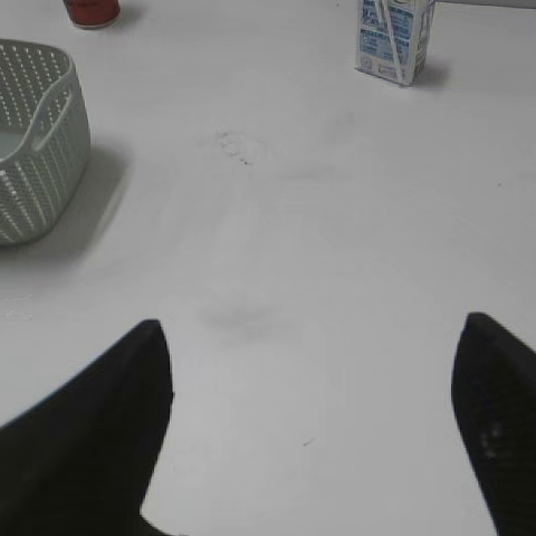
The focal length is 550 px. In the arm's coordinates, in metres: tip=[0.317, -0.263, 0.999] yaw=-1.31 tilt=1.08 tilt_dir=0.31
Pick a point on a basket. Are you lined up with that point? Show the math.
Basket: pixel (24, 86)
Where the gripper would land if lowered vertically: below the image
Offset right in the image ≈ -0.247 m
Offset up in the image ≈ 0.334 m
Image right, in the arm's axes = (cos(yaw), sin(yaw)) = (cos(-1.31), sin(-1.31)) = (0.258, -0.966)
Image up, in the arm's axes = (-sin(yaw), cos(yaw)) = (0.966, 0.258)
Move = offset right * image right + offset up * image up = -0.247 * (0.258, -0.966) + 0.334 * (0.966, 0.258) = (0.259, 0.325) m
Goal = tip + move = (0.317, -0.263) + (0.259, 0.325) = (0.576, 0.062) m
Length of the move = sqrt(0.259^2 + 0.325^2) = 0.416 m
Lined up (within 0.02 m)? 0.416 >= 0.02, so no
